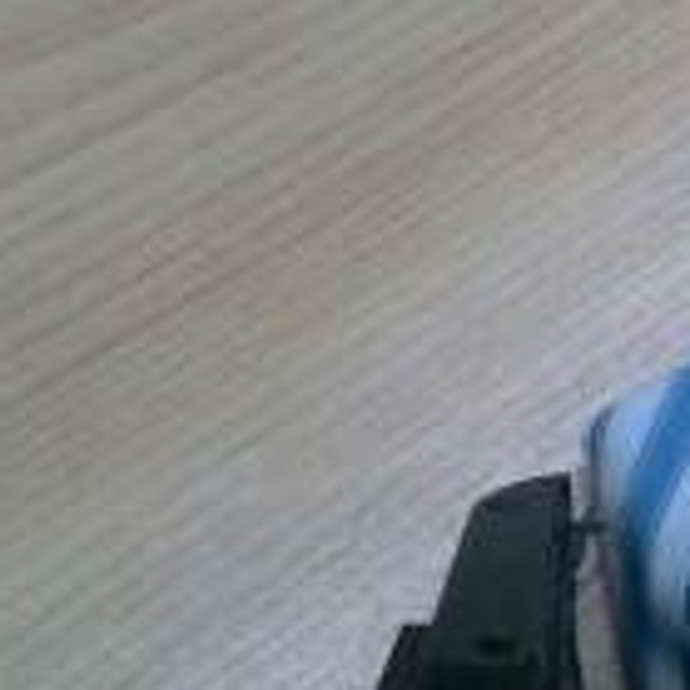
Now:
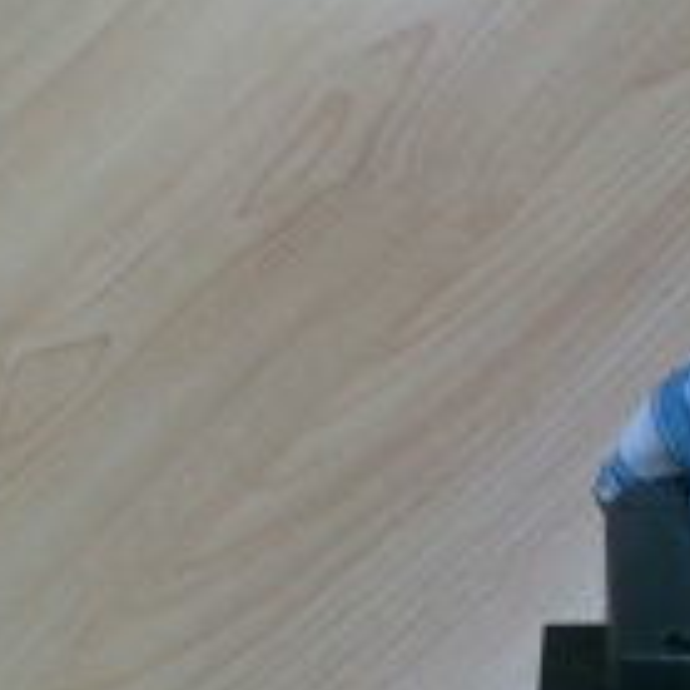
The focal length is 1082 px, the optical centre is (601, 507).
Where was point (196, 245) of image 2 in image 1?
out of view
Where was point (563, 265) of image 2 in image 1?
out of view
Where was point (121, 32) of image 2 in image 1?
out of view
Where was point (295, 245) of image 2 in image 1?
out of view
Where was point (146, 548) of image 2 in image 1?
out of view
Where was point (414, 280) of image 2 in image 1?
out of view
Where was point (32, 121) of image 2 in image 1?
out of view
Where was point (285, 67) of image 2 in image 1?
out of view
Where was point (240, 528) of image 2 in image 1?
out of view
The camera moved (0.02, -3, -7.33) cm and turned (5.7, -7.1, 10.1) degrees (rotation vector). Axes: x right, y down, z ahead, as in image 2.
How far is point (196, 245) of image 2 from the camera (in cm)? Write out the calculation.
Match in image 1: out of view, so can't triangulate
Estimated depth: about 22.8 cm
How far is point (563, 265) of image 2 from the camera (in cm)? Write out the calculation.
Match in image 1: out of view, so can't triangulate
Estimated depth: about 21.8 cm
